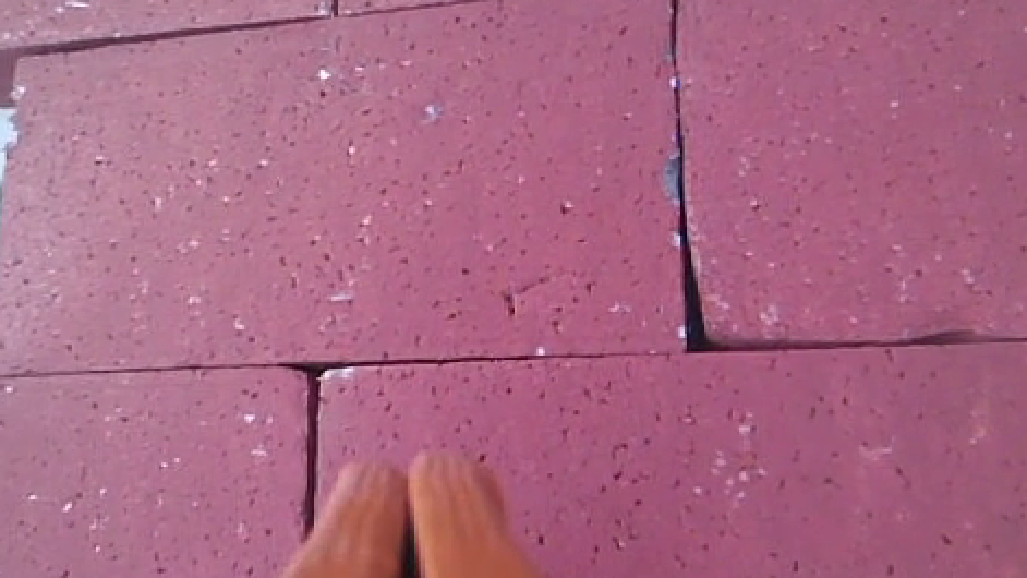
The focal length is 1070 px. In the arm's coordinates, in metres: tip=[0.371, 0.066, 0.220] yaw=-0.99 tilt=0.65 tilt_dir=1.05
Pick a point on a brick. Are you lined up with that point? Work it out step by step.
Brick: pixel (903, 151)
Spot straight below the gripper: (629, 510)
Error right in the image ≈ 0.077 m
Error up in the image ≈ 0.099 m
Image right, in the arm's axes = (cos(yaw), sin(yaw)) = (cos(-0.99), sin(-0.99)) = (0.549, -0.836)
Image up, in the arm's axes = (-sin(yaw), cos(yaw)) = (0.836, 0.549)
Move = error right * image right + error up * image up = 0.077 * (0.549, -0.836) + 0.099 * (0.836, 0.549) = (0.125, -0.010) m
Goal = tip + move = (0.371, 0.066) + (0.125, -0.010) = (0.496, 0.056) m
Distance to move = sqrt(0.125^2 + (-0.010)^2) = 0.125 m
Lined up (within 0.02 m)? 0.125 >= 0.02, so no
